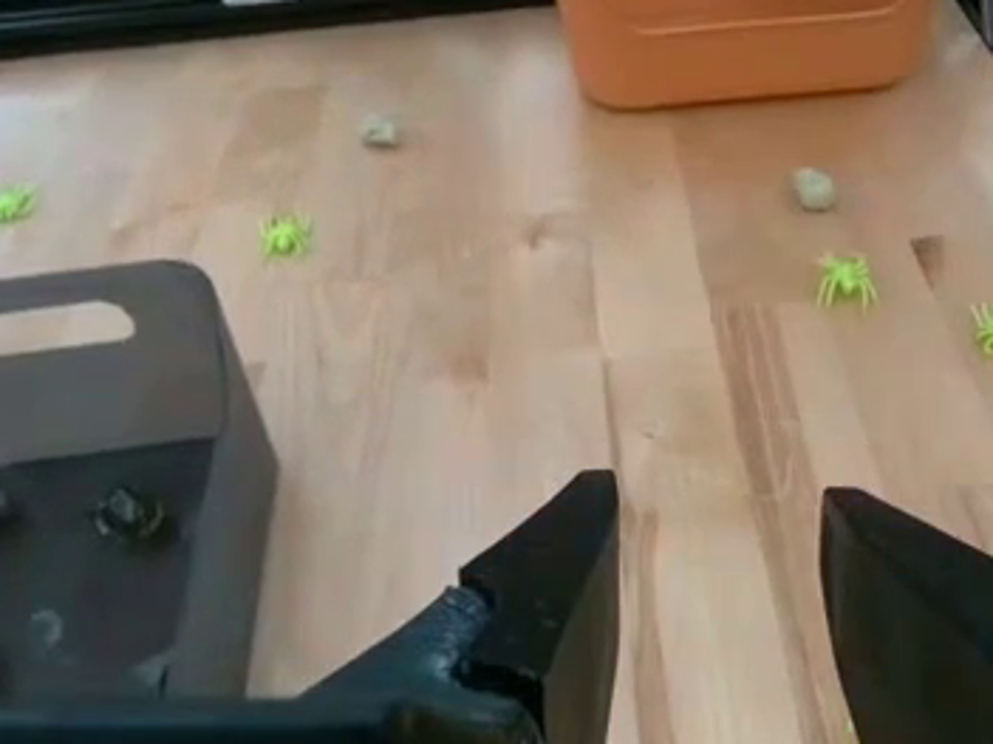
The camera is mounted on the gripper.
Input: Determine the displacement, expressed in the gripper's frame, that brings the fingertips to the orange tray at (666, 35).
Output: right by 0.008 m, then up by 0.055 m, then forward by 0.384 m
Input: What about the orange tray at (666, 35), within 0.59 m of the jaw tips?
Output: yes
